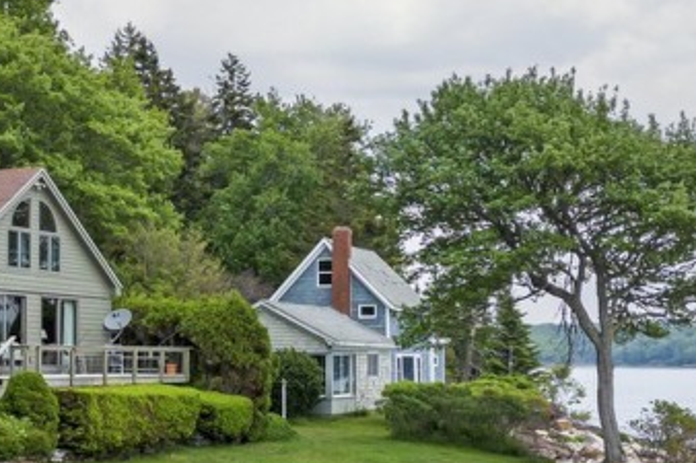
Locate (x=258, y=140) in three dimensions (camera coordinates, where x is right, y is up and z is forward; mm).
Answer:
(-4781, 4720, 55963)

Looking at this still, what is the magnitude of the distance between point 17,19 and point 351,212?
18.3 m

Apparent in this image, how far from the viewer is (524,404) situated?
28.0 metres

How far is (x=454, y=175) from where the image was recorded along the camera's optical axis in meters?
26.7

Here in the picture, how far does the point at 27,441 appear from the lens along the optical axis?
18515 mm

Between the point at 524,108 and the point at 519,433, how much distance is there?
8.27m

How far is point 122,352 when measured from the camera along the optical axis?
26986 millimetres

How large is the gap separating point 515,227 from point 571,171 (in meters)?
2.04

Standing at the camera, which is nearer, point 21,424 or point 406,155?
point 21,424

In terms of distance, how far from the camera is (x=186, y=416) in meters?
23.0

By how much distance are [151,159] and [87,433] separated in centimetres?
2173

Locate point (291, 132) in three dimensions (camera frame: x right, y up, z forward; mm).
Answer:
(-3424, 5765, 62927)

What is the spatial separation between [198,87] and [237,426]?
4458 cm

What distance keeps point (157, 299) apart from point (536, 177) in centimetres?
1055

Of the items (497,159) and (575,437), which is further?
(575,437)

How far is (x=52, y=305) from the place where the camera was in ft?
97.5

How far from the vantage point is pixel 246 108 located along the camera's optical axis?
66.0m

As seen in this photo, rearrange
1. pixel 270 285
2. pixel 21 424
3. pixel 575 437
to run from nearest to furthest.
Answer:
1. pixel 21 424
2. pixel 575 437
3. pixel 270 285

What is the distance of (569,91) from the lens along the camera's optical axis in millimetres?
28299

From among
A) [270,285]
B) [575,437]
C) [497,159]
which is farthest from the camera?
[270,285]

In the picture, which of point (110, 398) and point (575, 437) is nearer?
point (110, 398)

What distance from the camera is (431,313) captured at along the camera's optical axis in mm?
28235

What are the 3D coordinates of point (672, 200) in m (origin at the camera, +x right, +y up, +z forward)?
(7.40, 0.65, 25.32)
